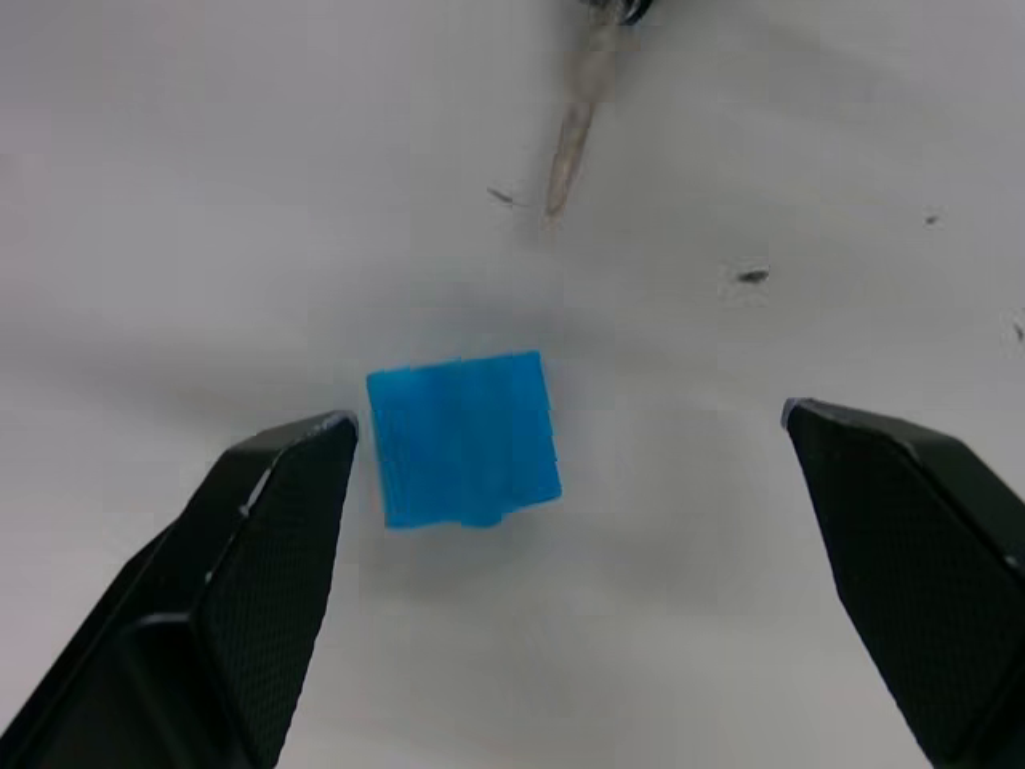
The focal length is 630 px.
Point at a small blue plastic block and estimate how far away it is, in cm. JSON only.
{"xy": [465, 425], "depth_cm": 11.1}
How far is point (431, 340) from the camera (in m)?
0.124
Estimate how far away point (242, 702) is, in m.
0.061
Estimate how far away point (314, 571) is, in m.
0.084
